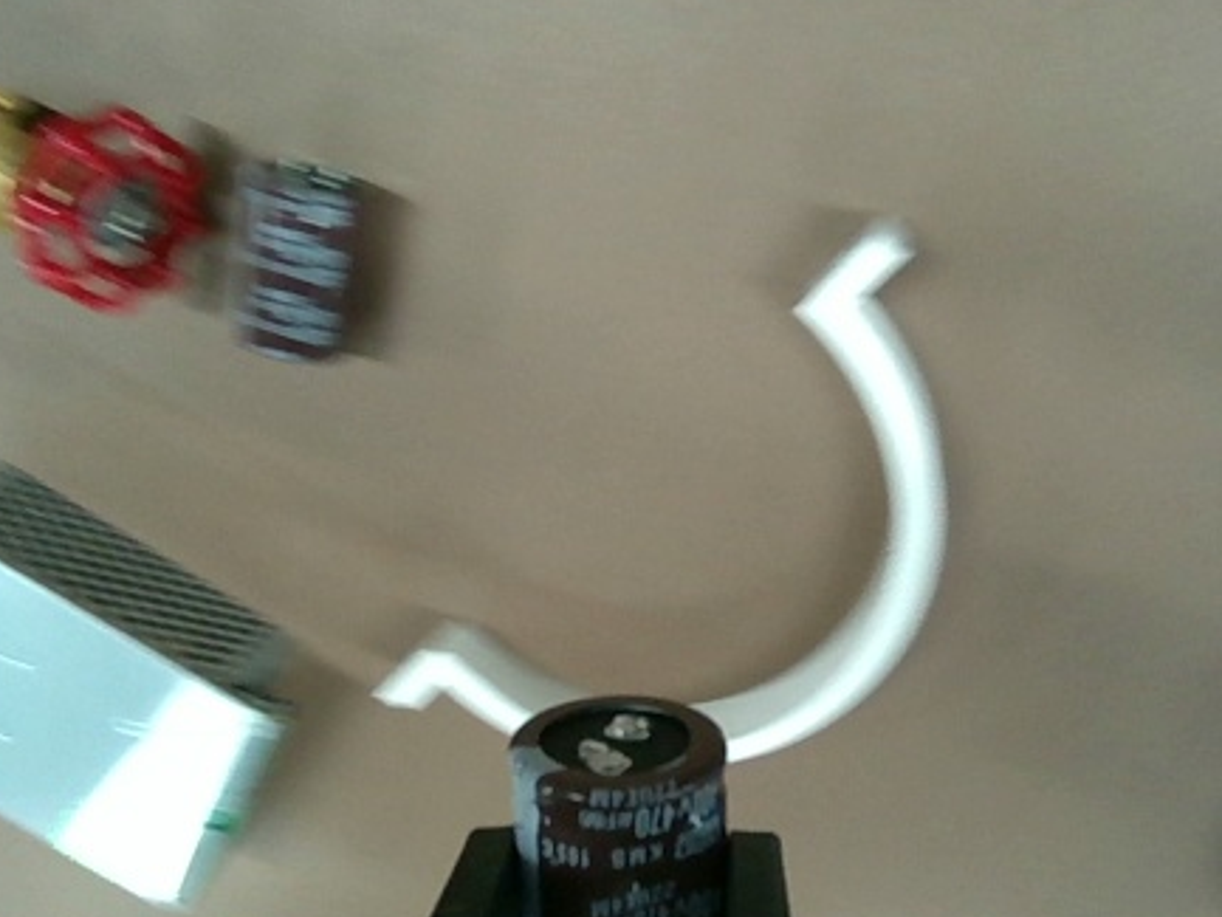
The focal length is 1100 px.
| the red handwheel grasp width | 0.041m |
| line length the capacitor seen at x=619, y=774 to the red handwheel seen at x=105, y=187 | 0.214m |
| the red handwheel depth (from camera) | 0.265m |
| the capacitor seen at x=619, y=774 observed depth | 0.142m |
